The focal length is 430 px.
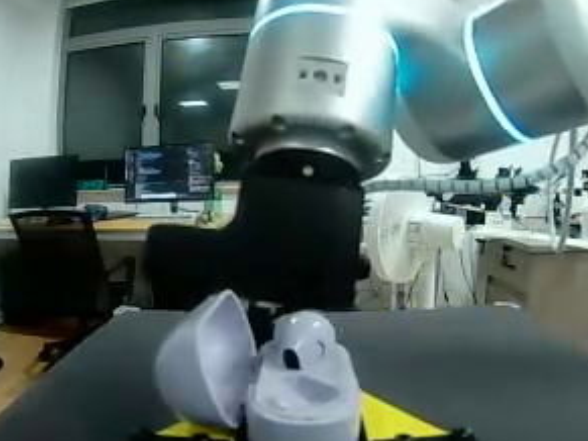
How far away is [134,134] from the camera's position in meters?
2.972

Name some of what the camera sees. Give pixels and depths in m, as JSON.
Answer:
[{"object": "case", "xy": [298, 421], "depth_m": 0.086}]

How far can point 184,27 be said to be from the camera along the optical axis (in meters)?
2.871

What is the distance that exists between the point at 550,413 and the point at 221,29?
121.98 inches

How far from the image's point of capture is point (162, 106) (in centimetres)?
294.9

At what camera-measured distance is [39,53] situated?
2.771 metres

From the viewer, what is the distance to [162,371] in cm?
9.8

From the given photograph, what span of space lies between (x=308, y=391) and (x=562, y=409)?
1.243 ft

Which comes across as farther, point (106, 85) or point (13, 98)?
point (106, 85)

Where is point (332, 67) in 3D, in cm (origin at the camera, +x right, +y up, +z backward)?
(2.0, 8.0, -21.2)

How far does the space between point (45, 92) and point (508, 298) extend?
3434mm

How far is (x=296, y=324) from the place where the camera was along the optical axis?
0.109m

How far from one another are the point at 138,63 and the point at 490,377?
124.58 inches

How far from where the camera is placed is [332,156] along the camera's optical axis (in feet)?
0.715

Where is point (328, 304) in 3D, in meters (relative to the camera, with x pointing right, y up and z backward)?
(0.016, -0.040, -0.199)

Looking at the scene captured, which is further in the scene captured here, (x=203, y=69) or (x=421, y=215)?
(x=203, y=69)

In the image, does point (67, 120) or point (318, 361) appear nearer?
point (318, 361)

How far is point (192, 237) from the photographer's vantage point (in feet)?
0.686
